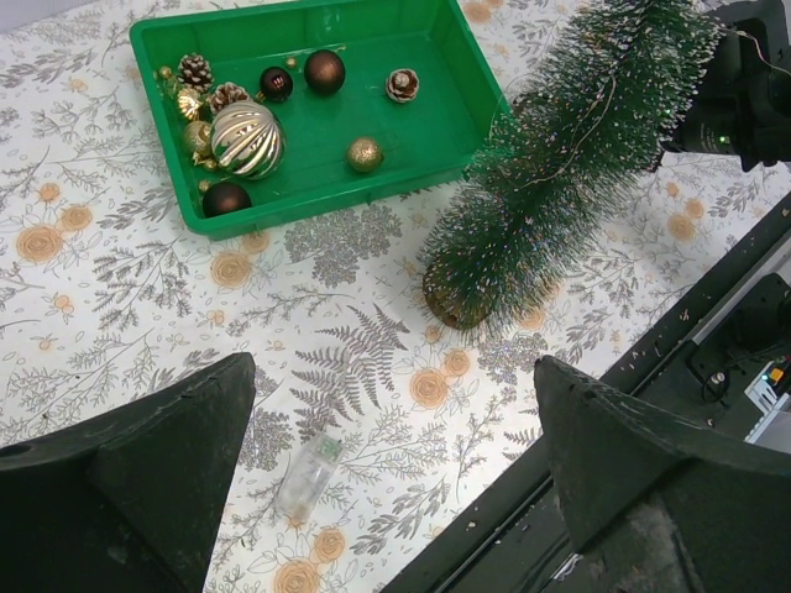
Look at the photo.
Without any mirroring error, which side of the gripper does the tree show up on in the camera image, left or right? right
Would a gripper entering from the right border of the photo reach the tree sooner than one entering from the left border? yes
